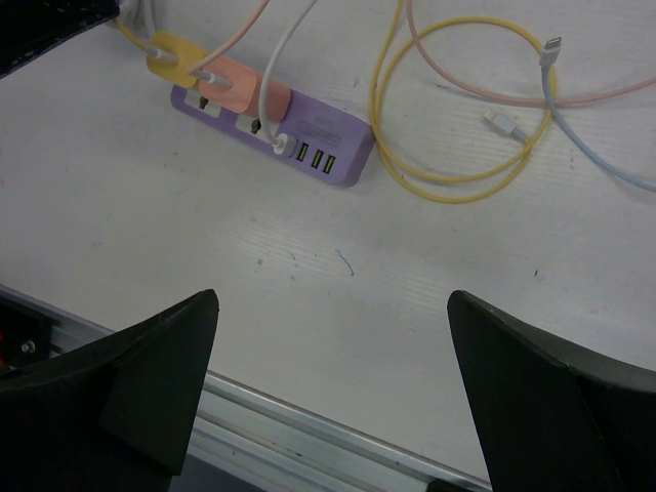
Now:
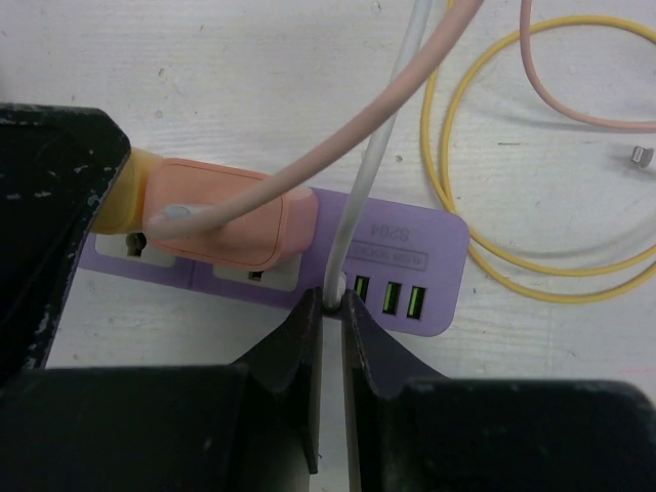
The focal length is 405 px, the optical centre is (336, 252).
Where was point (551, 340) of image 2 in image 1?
[423, 223]
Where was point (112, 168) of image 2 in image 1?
moved
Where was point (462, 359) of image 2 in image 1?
[368, 223]
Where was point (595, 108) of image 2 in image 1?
[480, 78]
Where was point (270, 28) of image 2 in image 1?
out of view
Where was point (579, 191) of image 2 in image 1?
[459, 131]
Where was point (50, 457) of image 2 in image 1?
on the gripper
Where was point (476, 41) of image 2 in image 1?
[415, 25]
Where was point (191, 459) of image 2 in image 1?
on the gripper
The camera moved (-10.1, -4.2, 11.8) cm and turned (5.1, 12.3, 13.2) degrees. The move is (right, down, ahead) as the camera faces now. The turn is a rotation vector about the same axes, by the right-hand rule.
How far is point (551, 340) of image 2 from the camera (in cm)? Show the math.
Match in image 1: (423, 223)
Lens distortion: small
With the camera's turn undone = (423, 223) rotated by (-5.1, -12.3, -13.2) degrees = (331, 250)
Parallax in x = 331 - 551 = -220 px
Pixels from centre = 331 - 336 = -5 px
Depth = (focal length * move right - pixels from centre * move ahead) / parallax = (405 * (-10.1) - (-5) * 11.8) / (-220) = (-4090.5 - (-59)) / (-220) = -4031.5 / (-220) = 18.3 cm
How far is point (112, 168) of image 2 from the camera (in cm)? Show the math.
Match in image 1: it moved, so can't triangulate
Estimated depth ~ 9.6 cm
